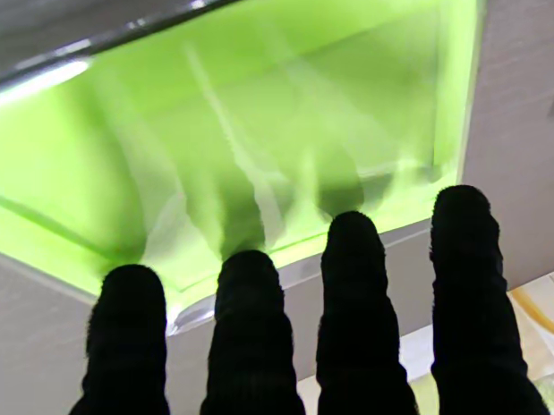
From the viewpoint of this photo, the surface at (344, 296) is 12 centimetres away.
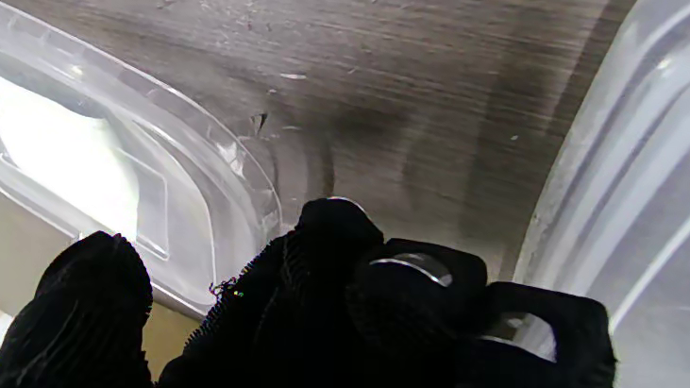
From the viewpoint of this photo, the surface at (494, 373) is 9 centimetres away.
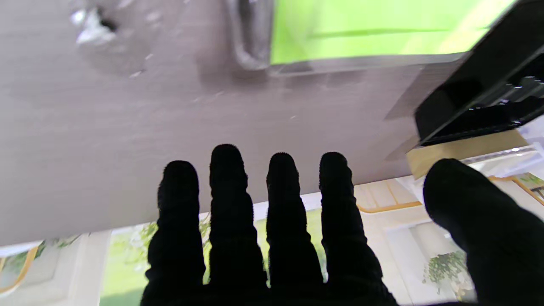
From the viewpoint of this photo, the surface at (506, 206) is 6 centimetres away.
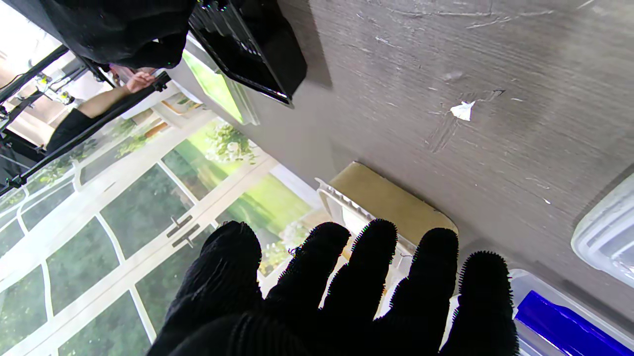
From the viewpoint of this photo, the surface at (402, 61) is 17 centimetres away.
